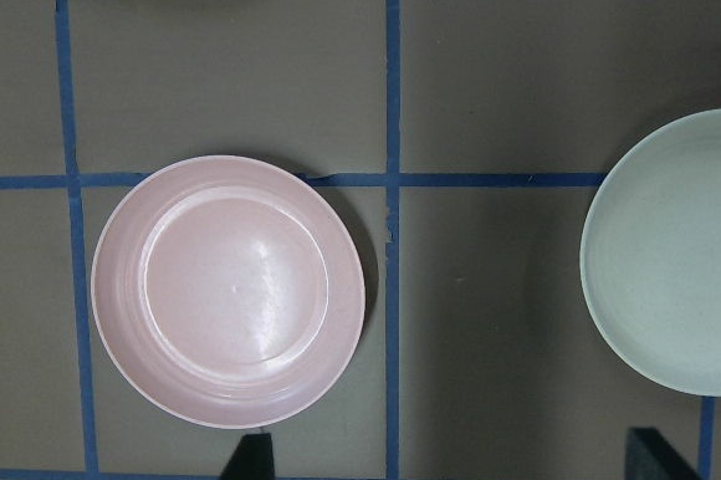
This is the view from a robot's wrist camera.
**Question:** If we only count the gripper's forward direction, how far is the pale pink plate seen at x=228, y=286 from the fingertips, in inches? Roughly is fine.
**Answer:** 11 inches

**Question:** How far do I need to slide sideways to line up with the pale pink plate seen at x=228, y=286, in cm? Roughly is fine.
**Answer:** 15 centimeters to the left

